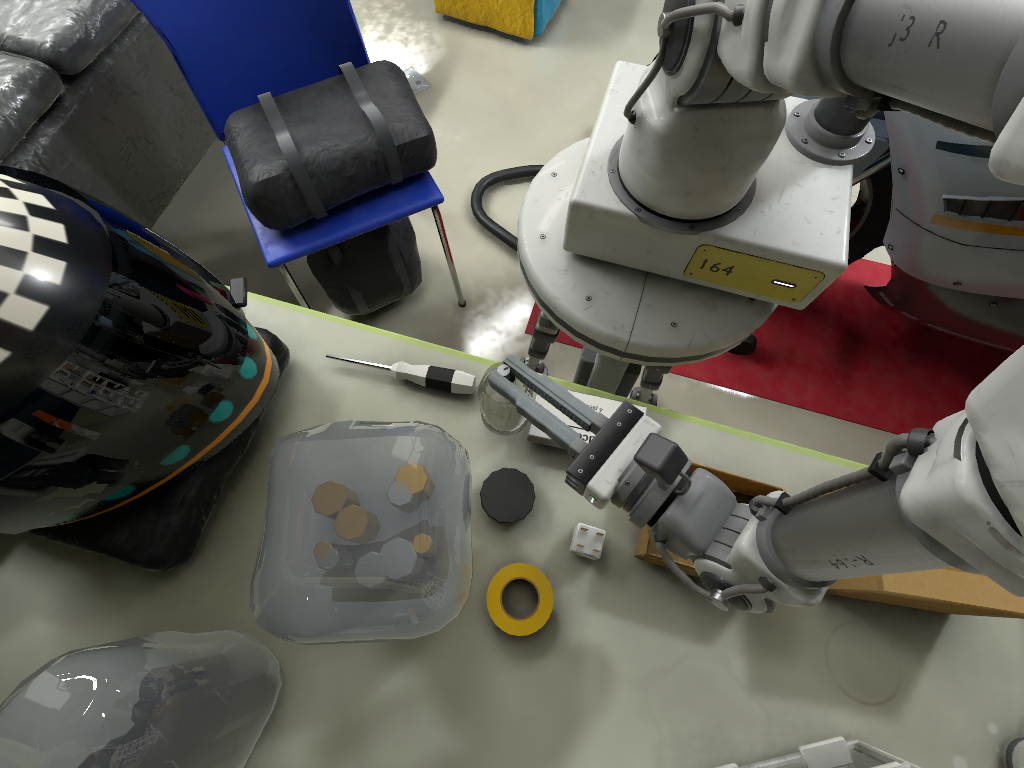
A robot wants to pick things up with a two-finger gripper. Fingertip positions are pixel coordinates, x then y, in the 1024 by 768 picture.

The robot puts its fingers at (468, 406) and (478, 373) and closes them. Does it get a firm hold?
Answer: No

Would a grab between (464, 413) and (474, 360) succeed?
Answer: No

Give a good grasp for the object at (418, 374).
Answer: [[395, 390], [406, 358]]

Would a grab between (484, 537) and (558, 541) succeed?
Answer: No

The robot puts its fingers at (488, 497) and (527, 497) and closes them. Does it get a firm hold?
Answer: No

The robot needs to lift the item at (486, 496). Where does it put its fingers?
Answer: [[472, 497], [543, 497]]

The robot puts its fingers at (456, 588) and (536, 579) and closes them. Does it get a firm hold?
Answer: No

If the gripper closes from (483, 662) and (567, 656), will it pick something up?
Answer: No

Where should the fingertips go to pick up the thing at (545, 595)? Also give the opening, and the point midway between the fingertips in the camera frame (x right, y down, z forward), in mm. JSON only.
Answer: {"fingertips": [[488, 633], [548, 564]], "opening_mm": 85, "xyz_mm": [7, 209, 483]}

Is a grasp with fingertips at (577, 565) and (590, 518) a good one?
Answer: Yes

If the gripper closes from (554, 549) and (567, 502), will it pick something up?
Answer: No

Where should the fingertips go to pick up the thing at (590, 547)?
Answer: [[562, 534], [610, 549]]

